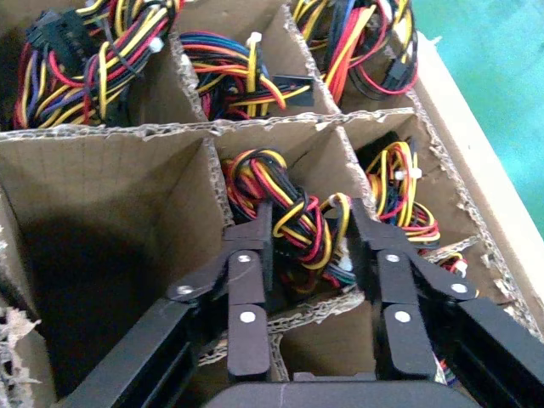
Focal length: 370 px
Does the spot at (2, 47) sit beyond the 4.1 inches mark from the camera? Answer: Yes
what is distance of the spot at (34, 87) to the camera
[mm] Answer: 186 millimetres
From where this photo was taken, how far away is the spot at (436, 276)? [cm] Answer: 9.7 centimetres
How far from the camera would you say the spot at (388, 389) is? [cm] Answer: 5.9 centimetres
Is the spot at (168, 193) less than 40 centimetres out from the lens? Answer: Yes
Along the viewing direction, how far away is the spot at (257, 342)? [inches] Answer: 3.0 inches
